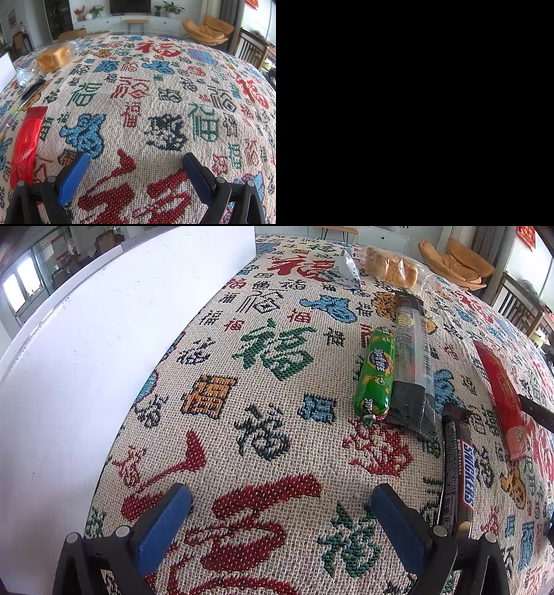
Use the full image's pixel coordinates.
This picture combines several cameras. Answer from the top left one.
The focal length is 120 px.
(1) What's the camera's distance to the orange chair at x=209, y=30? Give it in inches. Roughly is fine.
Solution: about 54 inches
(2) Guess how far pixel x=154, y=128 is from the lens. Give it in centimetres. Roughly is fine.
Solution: about 13 centimetres
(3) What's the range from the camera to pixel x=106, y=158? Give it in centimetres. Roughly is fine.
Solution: about 11 centimetres
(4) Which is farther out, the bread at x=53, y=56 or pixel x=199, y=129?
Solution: the bread at x=53, y=56
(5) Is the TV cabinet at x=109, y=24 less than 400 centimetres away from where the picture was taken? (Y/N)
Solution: Y
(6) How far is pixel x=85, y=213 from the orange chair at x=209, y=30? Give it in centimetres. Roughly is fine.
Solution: about 221 centimetres
